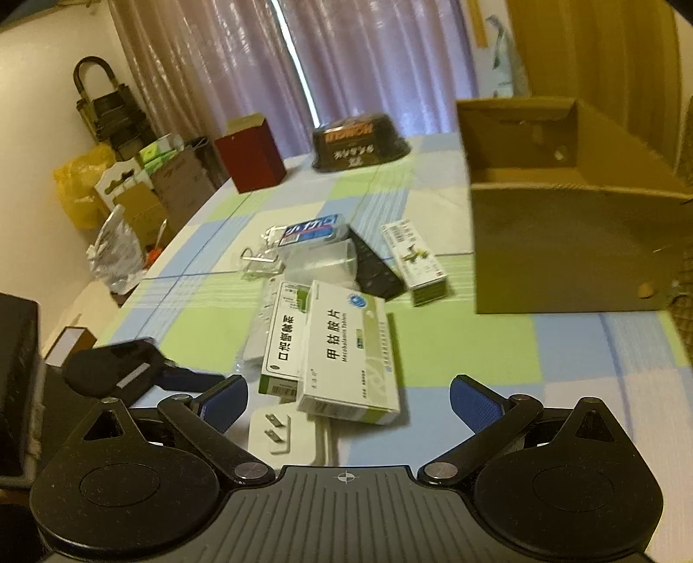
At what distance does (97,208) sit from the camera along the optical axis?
1.174 m

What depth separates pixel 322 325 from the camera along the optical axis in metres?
0.250

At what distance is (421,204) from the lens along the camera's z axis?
0.448 meters

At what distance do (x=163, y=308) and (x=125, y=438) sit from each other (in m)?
0.452

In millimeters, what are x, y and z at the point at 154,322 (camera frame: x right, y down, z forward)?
(-284, 35, 422)

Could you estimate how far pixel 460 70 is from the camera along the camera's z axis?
109.9 cm

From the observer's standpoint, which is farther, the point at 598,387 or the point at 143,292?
the point at 143,292

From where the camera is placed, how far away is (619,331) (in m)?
0.213

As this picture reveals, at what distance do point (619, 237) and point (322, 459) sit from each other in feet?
0.909

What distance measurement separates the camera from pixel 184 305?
0.430 m

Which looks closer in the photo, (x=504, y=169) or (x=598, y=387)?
(x=598, y=387)

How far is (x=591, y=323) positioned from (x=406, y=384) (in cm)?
18.1

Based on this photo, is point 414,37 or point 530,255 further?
point 414,37

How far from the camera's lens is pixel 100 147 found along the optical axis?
119.2cm

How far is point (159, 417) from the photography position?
0.246 feet

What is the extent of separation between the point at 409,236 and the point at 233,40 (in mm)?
1575

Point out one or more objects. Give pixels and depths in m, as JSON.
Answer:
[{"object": "dark bowl", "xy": [362, 141], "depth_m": 0.574}, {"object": "red box", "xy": [251, 158], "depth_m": 0.611}]

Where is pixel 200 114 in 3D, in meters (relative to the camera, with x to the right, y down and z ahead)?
(-0.839, -1.066, 1.516)
